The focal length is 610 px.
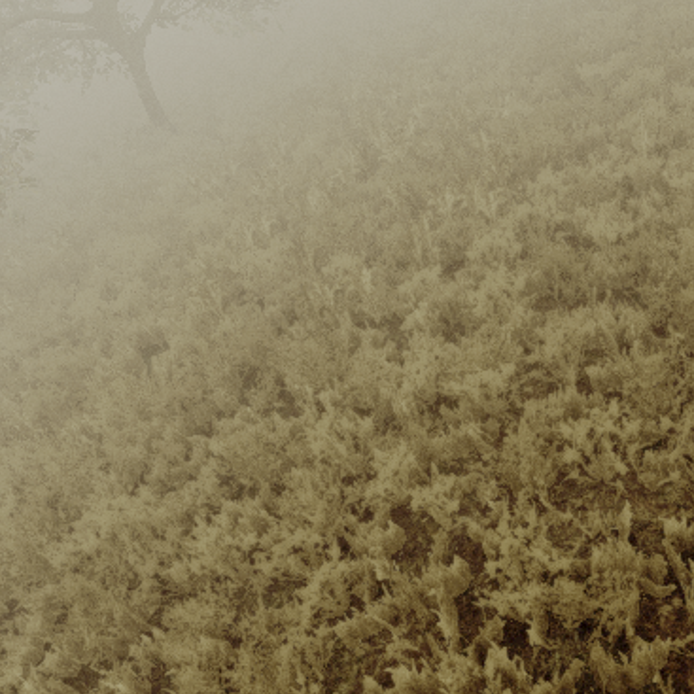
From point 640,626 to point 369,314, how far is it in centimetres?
400

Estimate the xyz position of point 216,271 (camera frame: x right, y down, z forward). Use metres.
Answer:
(-1.71, -1.03, 8.15)

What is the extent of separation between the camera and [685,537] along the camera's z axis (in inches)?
144

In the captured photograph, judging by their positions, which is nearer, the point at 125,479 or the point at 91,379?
the point at 125,479

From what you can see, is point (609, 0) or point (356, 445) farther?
point (609, 0)

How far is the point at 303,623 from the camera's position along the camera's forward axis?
12.8ft

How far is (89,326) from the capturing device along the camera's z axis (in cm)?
865

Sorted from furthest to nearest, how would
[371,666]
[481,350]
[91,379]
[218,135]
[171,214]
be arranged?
[218,135] → [171,214] → [91,379] → [481,350] → [371,666]

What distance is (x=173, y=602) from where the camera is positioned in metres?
4.86

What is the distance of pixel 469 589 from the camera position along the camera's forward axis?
4099 millimetres

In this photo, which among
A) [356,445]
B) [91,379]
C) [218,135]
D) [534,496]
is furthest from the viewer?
[218,135]

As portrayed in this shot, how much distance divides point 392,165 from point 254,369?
4.01 metres

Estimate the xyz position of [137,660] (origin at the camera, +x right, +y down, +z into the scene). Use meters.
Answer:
(-1.53, 2.30, 4.73)

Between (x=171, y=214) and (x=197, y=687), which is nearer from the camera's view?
(x=197, y=687)

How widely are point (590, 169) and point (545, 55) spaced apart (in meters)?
4.84

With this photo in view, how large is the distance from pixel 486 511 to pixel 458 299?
7.82 feet

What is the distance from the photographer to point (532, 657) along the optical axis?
356 centimetres

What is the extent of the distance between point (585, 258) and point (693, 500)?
2.55 m

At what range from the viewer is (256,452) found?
5.35m

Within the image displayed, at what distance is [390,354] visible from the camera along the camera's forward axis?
5.85 meters

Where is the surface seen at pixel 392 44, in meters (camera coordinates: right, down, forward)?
(1.15, -7.56, 14.58)

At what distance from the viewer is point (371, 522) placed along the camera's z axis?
179 inches

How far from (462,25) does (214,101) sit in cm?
701
